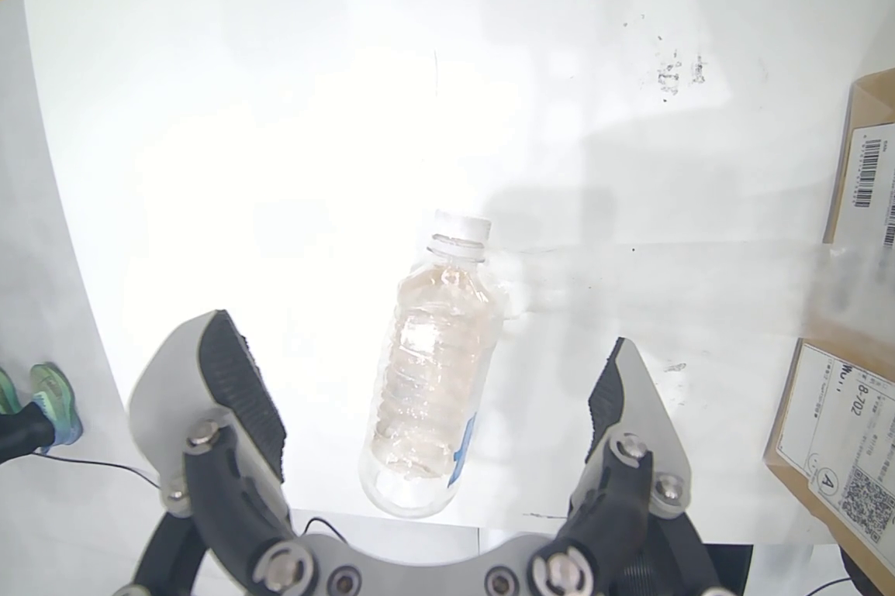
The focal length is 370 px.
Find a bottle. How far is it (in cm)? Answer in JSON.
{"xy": [449, 318], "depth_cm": 19.5}
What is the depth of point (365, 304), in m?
0.25
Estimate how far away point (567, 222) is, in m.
0.22
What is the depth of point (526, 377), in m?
0.25
